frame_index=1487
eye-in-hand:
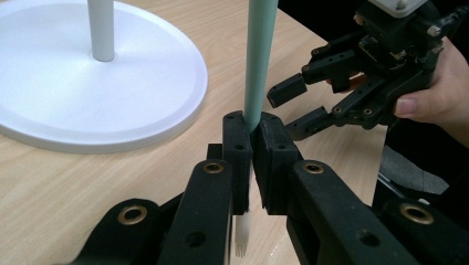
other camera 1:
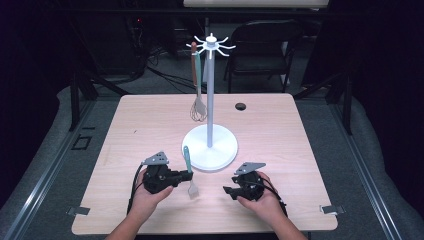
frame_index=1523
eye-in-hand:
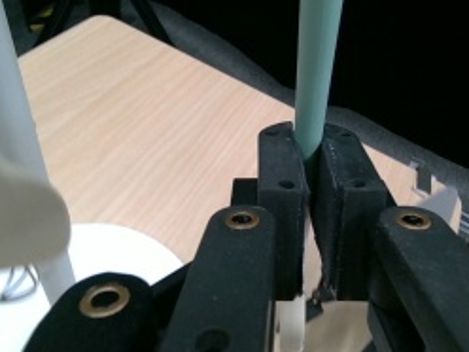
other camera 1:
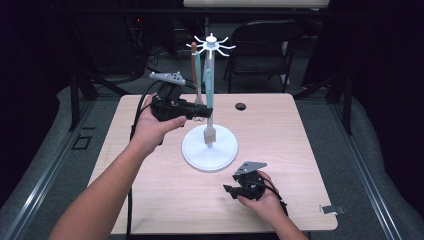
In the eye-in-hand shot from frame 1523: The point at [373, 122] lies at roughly 55.5 inches from the camera.
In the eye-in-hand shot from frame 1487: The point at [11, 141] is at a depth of 6.6 inches.
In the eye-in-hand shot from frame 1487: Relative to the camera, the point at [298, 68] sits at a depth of 14.8 inches.
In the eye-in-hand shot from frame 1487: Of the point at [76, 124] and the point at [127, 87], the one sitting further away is the point at [127, 87].
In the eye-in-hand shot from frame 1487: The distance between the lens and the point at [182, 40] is 11.4 inches.
